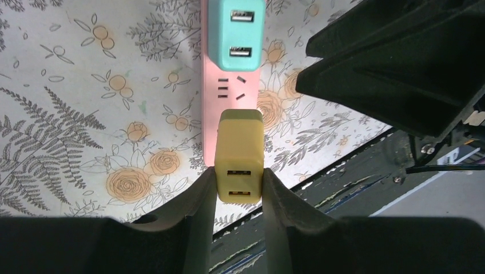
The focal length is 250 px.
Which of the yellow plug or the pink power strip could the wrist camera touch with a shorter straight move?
the yellow plug

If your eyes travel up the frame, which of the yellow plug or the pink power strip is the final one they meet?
the pink power strip

